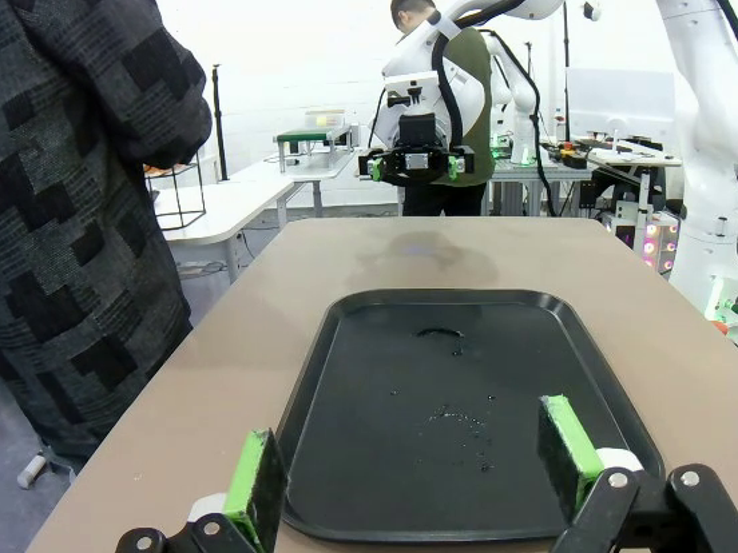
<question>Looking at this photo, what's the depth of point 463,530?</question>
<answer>Depth: 10.1 in.</answer>
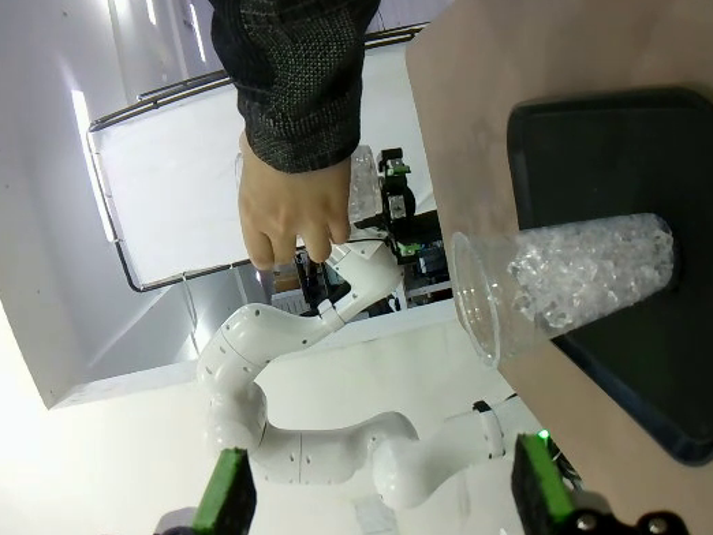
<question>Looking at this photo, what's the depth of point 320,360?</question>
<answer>Depth: 74.3 in.</answer>
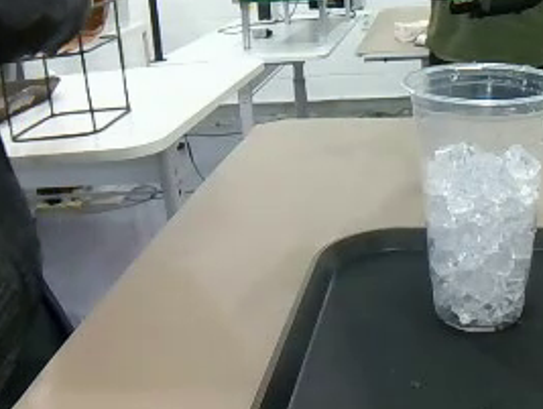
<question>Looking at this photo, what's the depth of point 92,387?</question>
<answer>Depth: 16.7 in.</answer>
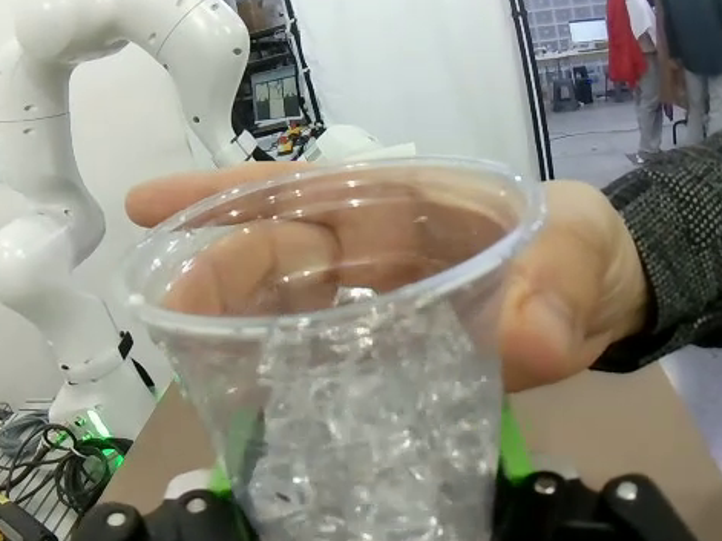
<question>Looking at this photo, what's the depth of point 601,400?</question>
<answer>Depth: 19.3 in.</answer>
